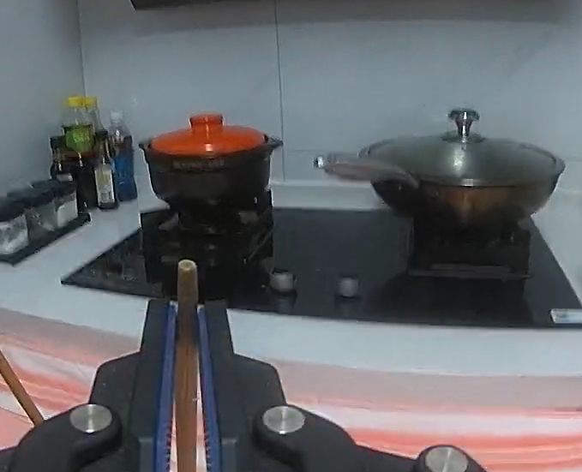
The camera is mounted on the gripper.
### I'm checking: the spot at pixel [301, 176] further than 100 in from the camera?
Nope

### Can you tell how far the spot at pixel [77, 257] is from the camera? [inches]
Roughly 33.0 in

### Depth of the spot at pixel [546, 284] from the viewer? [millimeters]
Roughly 697 mm

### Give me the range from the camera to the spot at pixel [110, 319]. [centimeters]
Roughly 64.8 cm

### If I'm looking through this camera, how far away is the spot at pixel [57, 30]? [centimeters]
Roughly 101.5 cm

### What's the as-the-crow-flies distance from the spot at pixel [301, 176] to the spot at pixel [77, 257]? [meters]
Roughly 0.502 m

